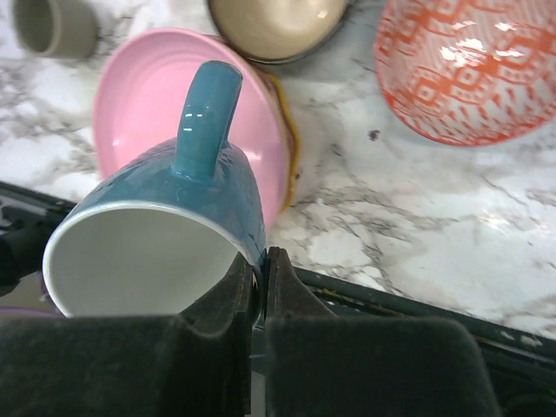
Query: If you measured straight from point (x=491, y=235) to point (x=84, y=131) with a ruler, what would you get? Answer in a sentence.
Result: The vector from point (x=491, y=235) to point (x=84, y=131) has a length of 445 mm.
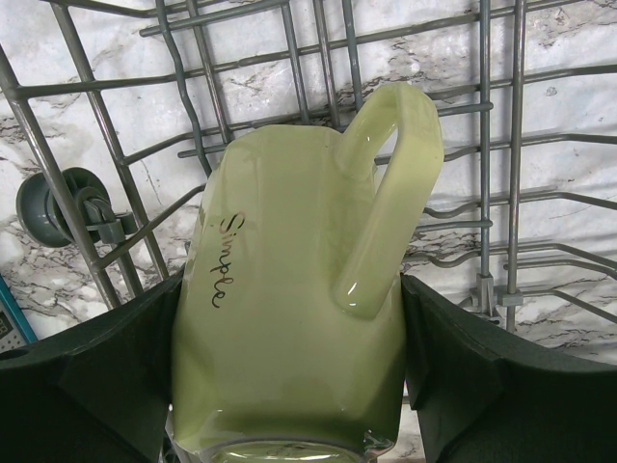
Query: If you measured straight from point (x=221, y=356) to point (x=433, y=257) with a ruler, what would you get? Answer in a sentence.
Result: The vector from point (x=221, y=356) to point (x=433, y=257) has a length of 152 mm.
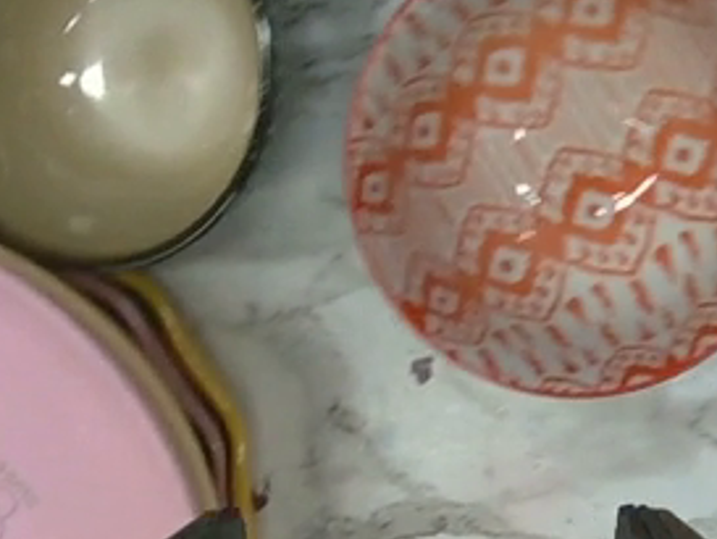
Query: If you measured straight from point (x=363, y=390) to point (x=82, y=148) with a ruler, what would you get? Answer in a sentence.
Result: The vector from point (x=363, y=390) to point (x=82, y=148) has a length of 117 mm.
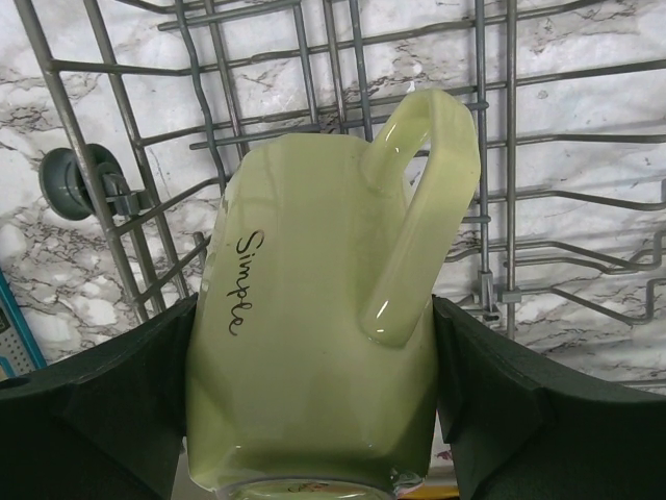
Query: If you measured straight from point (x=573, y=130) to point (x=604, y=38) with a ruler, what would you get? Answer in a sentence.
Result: The vector from point (x=573, y=130) to point (x=604, y=38) has a length of 42 mm.
